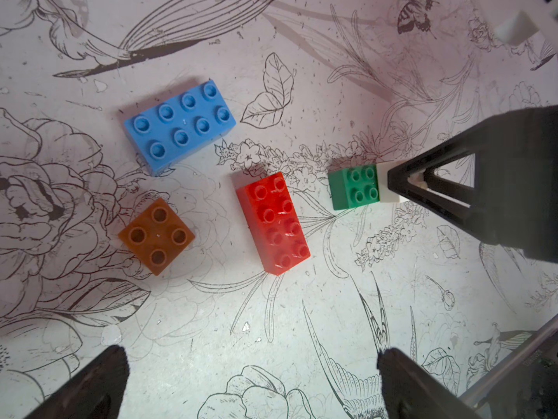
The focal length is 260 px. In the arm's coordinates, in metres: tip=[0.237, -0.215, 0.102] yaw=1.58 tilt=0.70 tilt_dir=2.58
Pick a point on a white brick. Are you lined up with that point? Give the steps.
White brick: pixel (387, 184)
Going straight down, the gripper lands at: (198, 307)
Gap right in the picture ≈ 0.147 m
Gap up in the picture ≈ 0.087 m
Picture right, in the arm's axes = (cos(yaw), sin(yaw)) = (cos(1.58), sin(1.58)) = (-0.009, 1.000)
Picture up, in the arm's axes = (-sin(yaw), cos(yaw)) = (-1.000, -0.009)
Move = gap right × picture right + gap up × picture up = 0.147 × (-0.009, 1.000) + 0.087 × (-1.000, -0.009) = (-0.088, 0.146) m
Goal = tip + move = (0.237, -0.215) + (-0.088, 0.146) = (0.149, -0.069) m
Distance to move = √((-0.088)² + 0.146²) = 0.170 m
Lined up (within 0.02 m)? 0.170 ≥ 0.02, so no
